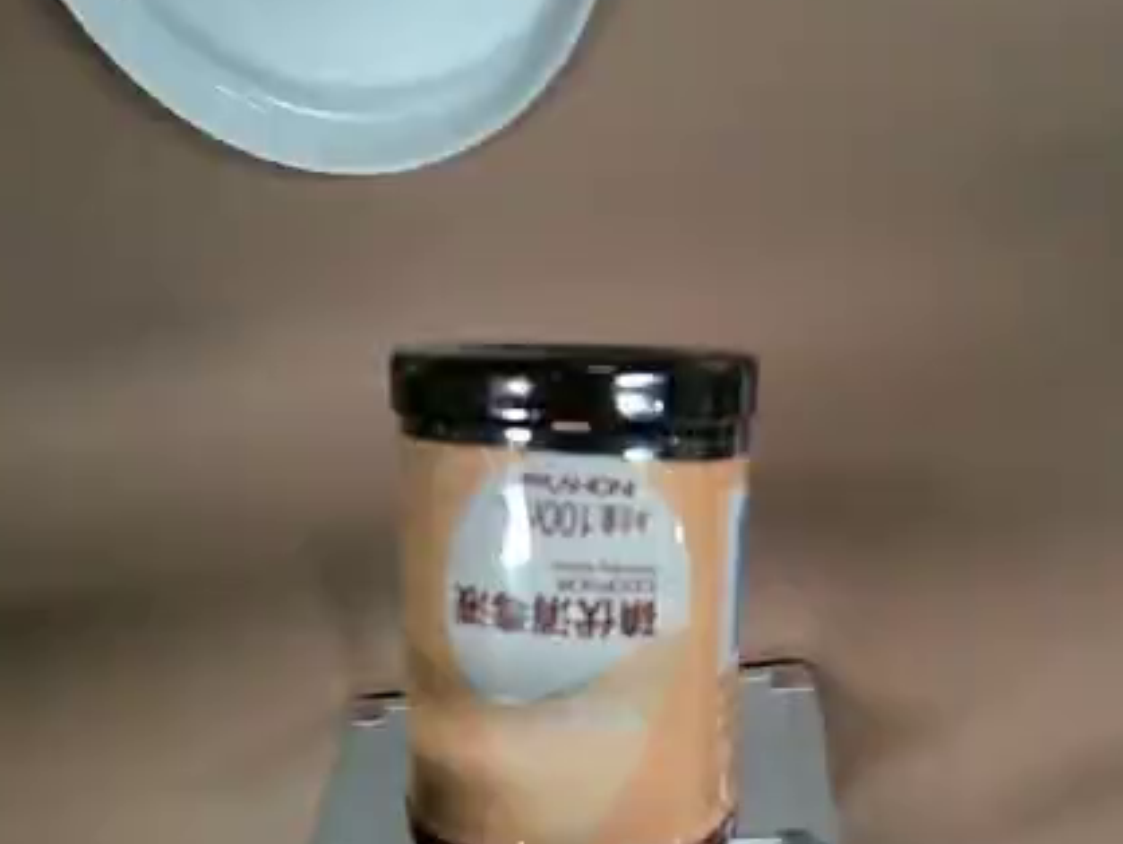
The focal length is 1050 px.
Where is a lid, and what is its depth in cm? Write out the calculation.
Position in the image: (597, 385)
Opposite edges: (393, 387), (753, 387)
Apparent size = 753 − 393 = 360 px
Real size ≈ 3.9 cm
Distance = focal length × real size / apparent size = 1050 × 3.9 / 360 = 11.4 cm
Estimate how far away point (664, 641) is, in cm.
11.5
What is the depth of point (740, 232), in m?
0.40
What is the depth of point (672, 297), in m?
0.41
